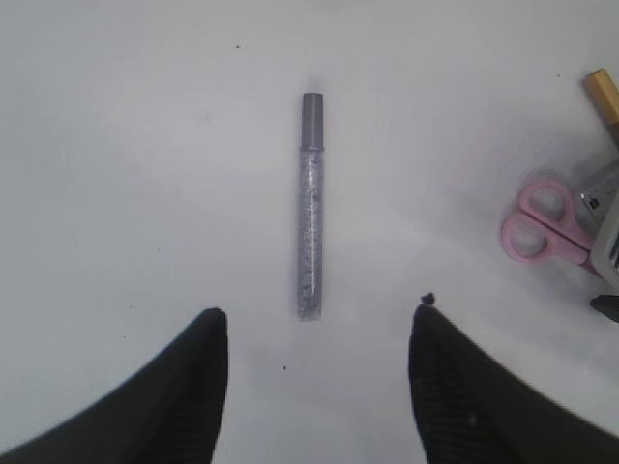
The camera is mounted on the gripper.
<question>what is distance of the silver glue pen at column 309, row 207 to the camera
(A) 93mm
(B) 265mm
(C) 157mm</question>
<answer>(B) 265mm</answer>
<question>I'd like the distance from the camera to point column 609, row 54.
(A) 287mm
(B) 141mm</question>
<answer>(A) 287mm</answer>
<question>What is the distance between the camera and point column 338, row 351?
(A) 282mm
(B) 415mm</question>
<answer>(A) 282mm</answer>
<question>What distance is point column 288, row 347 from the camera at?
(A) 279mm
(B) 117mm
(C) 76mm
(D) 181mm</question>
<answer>(A) 279mm</answer>
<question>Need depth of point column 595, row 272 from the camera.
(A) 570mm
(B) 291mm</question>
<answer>(B) 291mm</answer>
